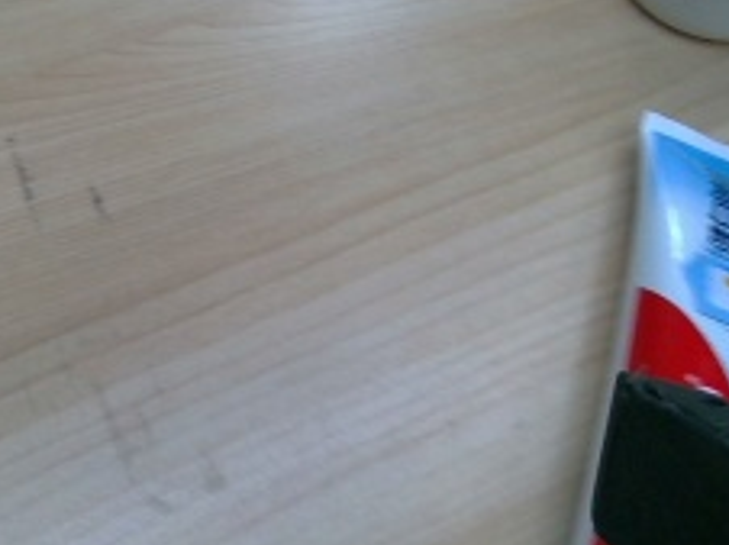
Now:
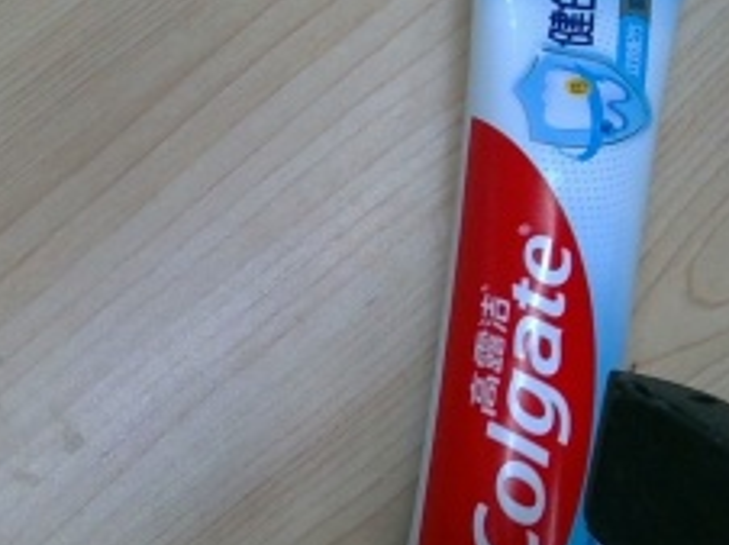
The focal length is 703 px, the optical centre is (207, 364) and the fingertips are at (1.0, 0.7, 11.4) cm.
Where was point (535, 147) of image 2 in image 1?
[700, 317]
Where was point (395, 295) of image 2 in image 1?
[541, 424]
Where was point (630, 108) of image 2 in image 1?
out of view
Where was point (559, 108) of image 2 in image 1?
[720, 294]
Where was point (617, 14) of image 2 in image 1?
out of view
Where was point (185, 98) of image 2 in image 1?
[375, 219]
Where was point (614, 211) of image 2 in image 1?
out of view
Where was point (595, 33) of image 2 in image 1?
out of view
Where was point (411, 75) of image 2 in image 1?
[572, 251]
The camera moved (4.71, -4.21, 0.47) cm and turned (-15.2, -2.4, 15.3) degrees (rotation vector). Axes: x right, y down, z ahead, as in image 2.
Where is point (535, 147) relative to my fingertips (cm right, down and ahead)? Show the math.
Match in image 1: (700, 317)
Lens distortion: small
With the camera's turn undone = (700, 317) rotated by (15.2, 2.4, -15.3) degrees = (729, -34)
Shift in x = 729 - 535 = 194 px
Pixels from centre = 729 - 207 = 522 px
Depth = (focal length * move right - pixels from centre * move ahead) / shift = (703 * 4.71 - 522 * 0.47) / 194 = (3311.13 - 245.34) / 194 = 3065.79 / 194 = 15.8 cm
Right of the camera = (x - centre x) * depth / focal length = (535 - 207) * 15.8 / 703 = 7.4 cm
Down from the camera = (y - centre y) * depth / focal length = (147 - 364) * 15.8 / 703 = -4.9 cm
From the fingertips = (right, down, depth) - fingertips = (7.4, -4.9, 15.8) - (1.0, 0.7, 11.4) = (6.4, -5.6, 4.4) cm
Would the fingertips close on that exact spot? no
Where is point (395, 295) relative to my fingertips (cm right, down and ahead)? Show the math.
Match in image 1: (541, 424)
Lens distortion: small
With the camera's turn undone = (541, 424) rotated by (15.2, 2.4, -15.3) degrees = (567, 137)
Shift in x = 567 - 395 = 172 px
Pixels from centre = 567 - 207 = 360 px
Depth = (focal length * move right - pixels from centre * move ahead) / shift = (703 * 4.71 - 360 * 0.47) / 172 = (3311.13 - 169.2) / 172 = 3141.93 / 172 = 18.3 cm
Right of the camera = (x - centre x) * depth / focal length = (395 - 207) * 18.3 / 703 = 4.9 cm
Down from the camera = (y - centre y) * depth / focal length = (295 - 364) * 18.3 / 703 = -1.8 cm
From the fingertips = (right, down, depth) - fingertips = (4.9, -1.8, 18.3) - (1.0, 0.7, 11.4) = (3.9, -2.5, 6.9) cm
Would the fingertips close on that exact spot? no
